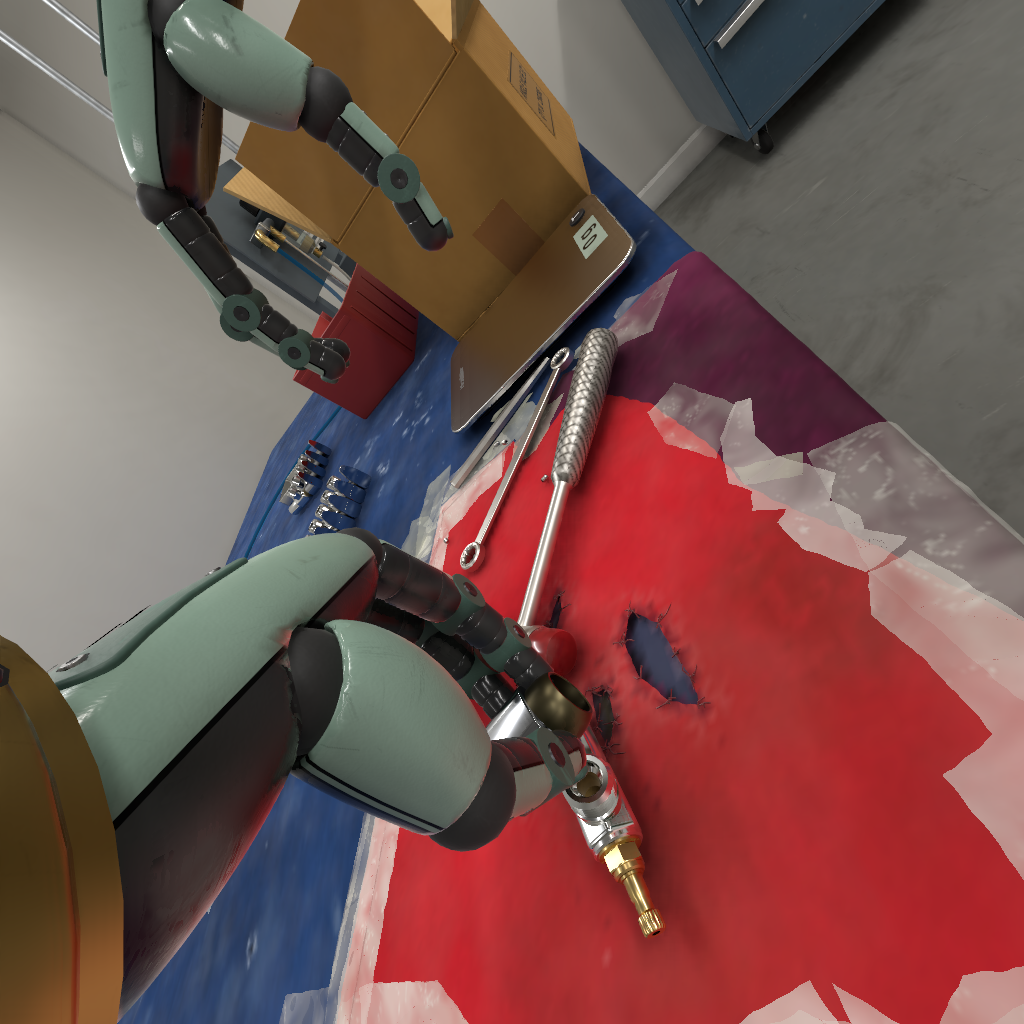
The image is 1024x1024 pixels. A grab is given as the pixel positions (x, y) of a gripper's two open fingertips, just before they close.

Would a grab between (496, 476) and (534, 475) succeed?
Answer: Yes

